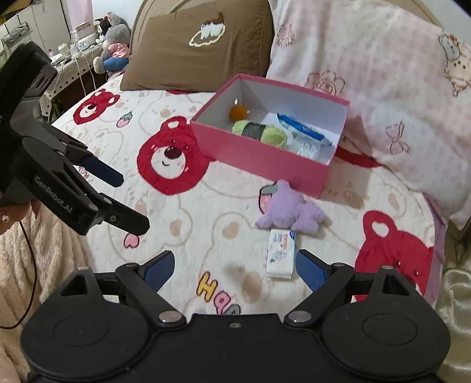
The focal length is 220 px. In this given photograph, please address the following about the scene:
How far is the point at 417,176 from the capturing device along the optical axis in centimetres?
34.5

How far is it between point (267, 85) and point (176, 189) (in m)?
0.324

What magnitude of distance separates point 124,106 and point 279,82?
583mm

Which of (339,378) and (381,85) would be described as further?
(381,85)

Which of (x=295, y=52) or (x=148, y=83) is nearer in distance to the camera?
(x=295, y=52)

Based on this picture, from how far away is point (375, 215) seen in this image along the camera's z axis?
364mm

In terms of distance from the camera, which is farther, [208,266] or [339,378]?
[208,266]

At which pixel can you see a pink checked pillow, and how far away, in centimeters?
(368, 68), 34.0 centimeters

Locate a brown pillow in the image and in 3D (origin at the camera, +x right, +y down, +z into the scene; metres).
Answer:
(203, 49), at (-0.096, -0.475, 0.554)

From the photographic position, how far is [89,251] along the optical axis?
0.388 m

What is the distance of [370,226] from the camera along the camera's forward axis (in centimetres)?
35.5

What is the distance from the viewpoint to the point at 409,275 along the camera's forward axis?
28.5cm

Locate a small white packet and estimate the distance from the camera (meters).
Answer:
(281,253), 0.345 meters

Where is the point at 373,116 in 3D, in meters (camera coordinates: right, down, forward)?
(0.303, -0.190, 0.383)

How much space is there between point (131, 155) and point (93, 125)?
31.8 cm

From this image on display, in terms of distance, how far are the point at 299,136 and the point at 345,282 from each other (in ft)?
1.423

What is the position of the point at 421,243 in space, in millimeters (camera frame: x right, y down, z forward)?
(366, 77, 309)

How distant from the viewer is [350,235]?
354 mm

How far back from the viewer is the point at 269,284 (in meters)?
0.334

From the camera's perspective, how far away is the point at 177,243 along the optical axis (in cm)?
39.1
